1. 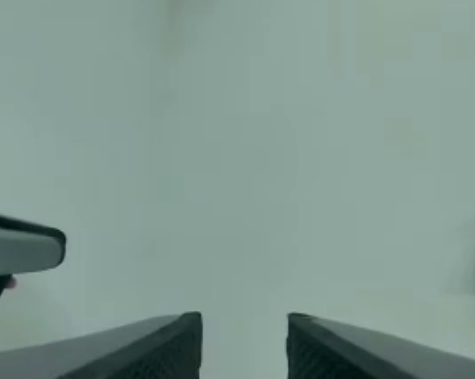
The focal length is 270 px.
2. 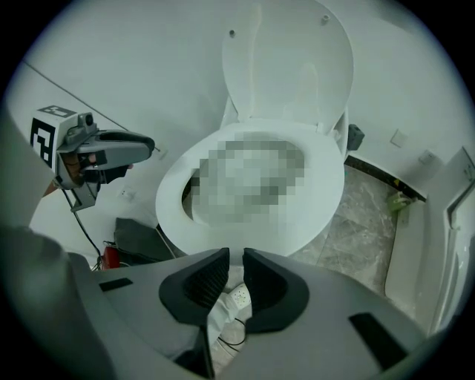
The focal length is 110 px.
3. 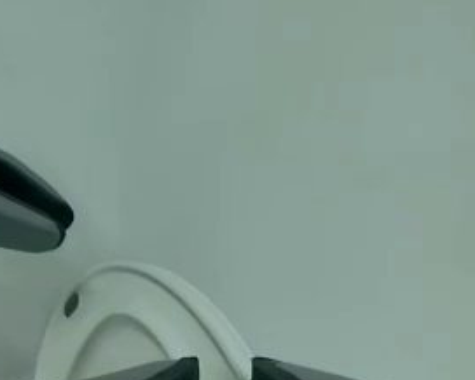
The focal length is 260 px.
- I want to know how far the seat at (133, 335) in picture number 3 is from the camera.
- 19.6cm.
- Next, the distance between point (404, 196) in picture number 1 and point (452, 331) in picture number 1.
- 30.2cm.
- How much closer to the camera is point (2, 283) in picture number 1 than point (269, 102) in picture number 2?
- 10.5cm.
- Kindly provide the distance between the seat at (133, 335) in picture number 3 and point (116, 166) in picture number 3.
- 71.8cm.
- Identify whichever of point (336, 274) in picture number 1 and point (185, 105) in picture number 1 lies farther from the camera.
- Point (185, 105) in picture number 1.
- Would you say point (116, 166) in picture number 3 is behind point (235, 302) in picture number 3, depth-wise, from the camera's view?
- Yes.
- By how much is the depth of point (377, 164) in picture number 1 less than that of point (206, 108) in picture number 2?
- 18.3cm.
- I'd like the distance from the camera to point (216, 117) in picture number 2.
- 84.6cm.
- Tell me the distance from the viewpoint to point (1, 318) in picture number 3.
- 55.1cm.
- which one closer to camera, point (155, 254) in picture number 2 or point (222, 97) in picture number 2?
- Point (155, 254) in picture number 2.
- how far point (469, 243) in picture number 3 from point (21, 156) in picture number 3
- 93.9cm.
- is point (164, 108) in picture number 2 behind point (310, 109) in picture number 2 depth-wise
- Yes.
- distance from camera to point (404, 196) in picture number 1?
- 52.1cm.
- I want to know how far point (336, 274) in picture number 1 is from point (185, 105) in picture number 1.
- 74.9cm.
